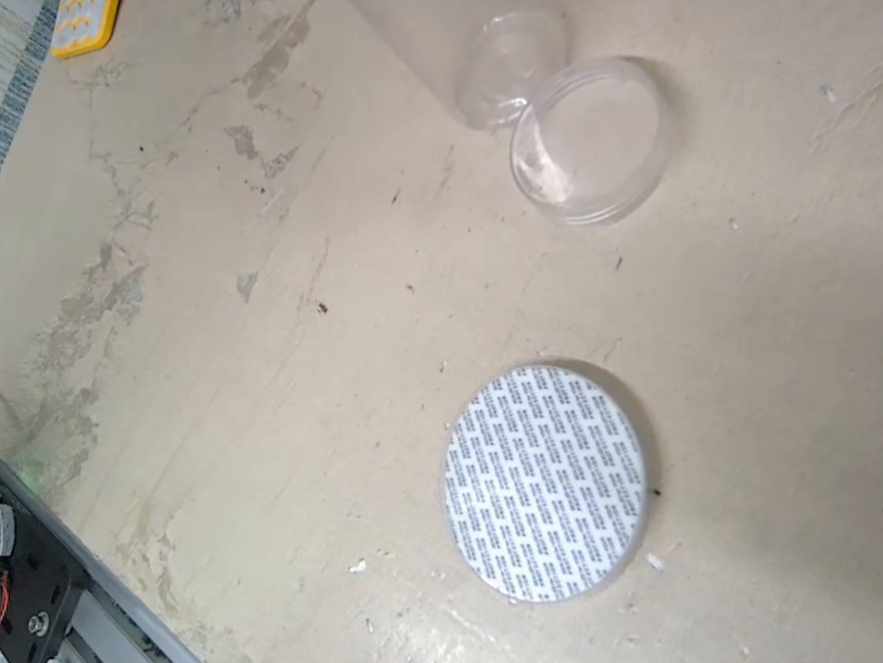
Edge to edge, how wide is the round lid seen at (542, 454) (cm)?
Maybe 8.2cm.

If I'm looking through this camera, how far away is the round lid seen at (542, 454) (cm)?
Roughly 26.2cm.

